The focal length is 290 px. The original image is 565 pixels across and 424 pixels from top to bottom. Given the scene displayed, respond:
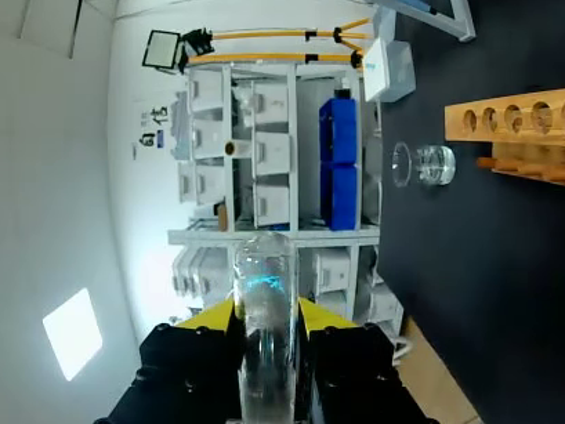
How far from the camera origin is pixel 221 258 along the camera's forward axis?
2133mm

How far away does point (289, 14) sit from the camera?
2069 mm

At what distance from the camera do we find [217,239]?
6.304ft

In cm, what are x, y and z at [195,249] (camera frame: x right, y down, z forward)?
(-68.5, 29.9, 222.8)

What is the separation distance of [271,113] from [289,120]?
0.397 feet

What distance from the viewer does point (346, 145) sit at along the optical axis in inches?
68.64

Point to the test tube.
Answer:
(265, 274)

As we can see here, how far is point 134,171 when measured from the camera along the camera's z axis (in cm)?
236.1

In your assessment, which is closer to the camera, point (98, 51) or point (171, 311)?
point (98, 51)

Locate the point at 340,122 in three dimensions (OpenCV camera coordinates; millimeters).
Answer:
(360, -547, 1709)

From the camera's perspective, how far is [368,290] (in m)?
2.187

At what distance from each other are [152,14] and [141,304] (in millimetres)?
2864

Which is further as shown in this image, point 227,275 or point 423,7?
point 227,275

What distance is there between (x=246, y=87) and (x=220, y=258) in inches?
48.53

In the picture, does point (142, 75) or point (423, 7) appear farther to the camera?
point (142, 75)

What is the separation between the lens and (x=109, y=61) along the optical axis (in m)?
2.132

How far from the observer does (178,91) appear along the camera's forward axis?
7.273 ft

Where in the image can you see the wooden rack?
(553,124)

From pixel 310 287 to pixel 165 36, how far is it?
223.8cm
